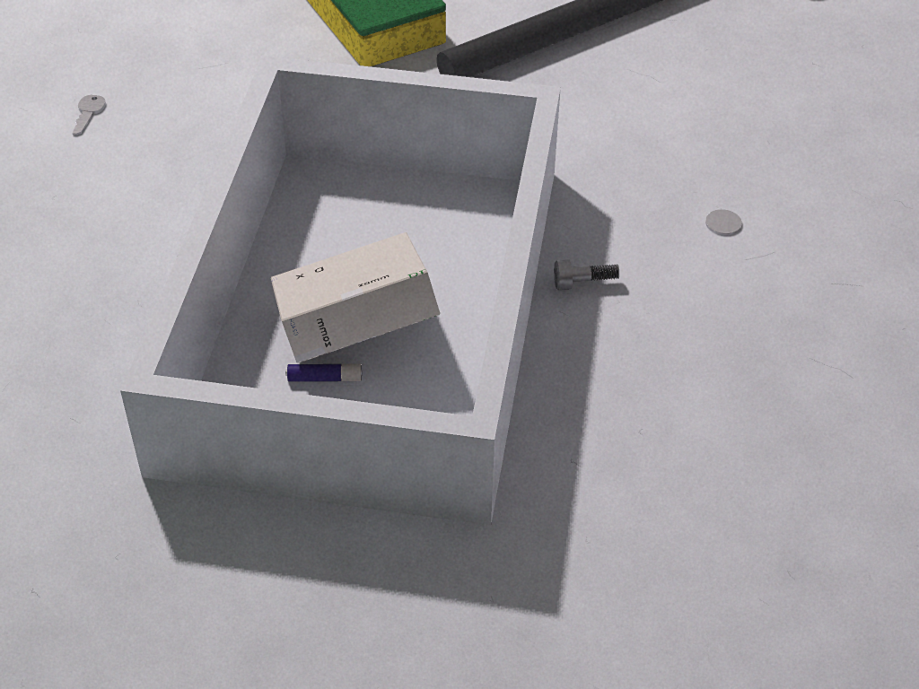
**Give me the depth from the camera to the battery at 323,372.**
Approx. 86.4 centimetres

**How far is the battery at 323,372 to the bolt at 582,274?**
Approx. 17.9 centimetres

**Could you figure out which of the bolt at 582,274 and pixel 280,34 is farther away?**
Pixel 280,34

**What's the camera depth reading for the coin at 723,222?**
Approx. 97.1 centimetres

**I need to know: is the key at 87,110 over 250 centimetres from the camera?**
No

